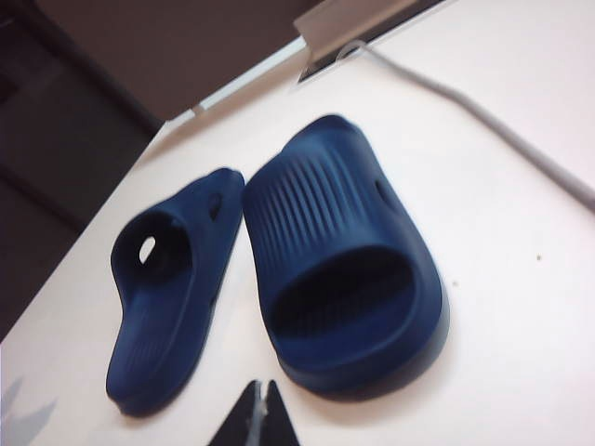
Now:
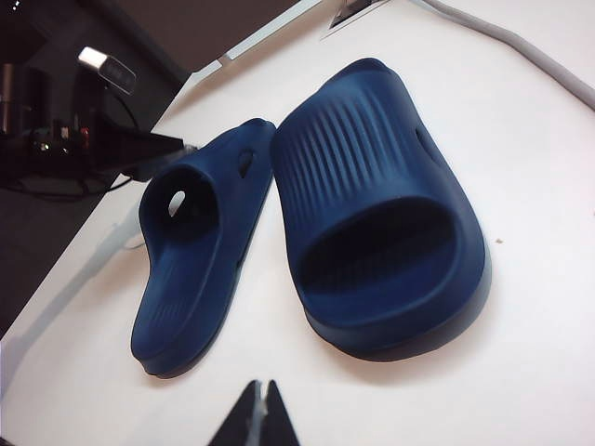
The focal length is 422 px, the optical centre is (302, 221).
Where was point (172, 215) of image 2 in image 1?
[143, 259]
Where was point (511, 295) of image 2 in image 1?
[467, 334]
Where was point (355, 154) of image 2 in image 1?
[321, 206]
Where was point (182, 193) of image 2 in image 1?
[153, 239]
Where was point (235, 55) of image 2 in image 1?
[208, 105]
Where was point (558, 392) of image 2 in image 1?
[510, 425]
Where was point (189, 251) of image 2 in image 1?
[162, 299]
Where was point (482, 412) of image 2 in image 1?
out of view
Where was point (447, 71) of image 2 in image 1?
[404, 125]
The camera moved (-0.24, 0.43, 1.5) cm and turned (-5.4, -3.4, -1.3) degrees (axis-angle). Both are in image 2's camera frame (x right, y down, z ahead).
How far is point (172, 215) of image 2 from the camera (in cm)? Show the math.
Same point in image 1: (143, 259)
Lens distortion: small
With the camera's turn undone = (143, 259) rotated by (5.4, 3.4, 1.3) degrees = (171, 216)
Parallax in x = 171 − 172 = -1 px, too small to triangulate
Depth by eye ≈ 43.4 cm
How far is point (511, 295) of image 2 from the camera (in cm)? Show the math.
Same point in image 1: (467, 334)
Lens distortion: small
With the camera's turn undone = (467, 334) rotated by (5.4, 3.4, 1.3) degrees = (491, 299)
Parallax in x = 491 − 511 = -20 px
Pixels from centre = 491 − 302 = 189 px
Depth = (focal length × move right − pixels from centre × move ahead) / parallax = (422 × (-0.24) − 189 × 1.5) / (-20) = (-101.28 − 283.5) / (-20) = -384.78 / (-20) = 19.2 cm
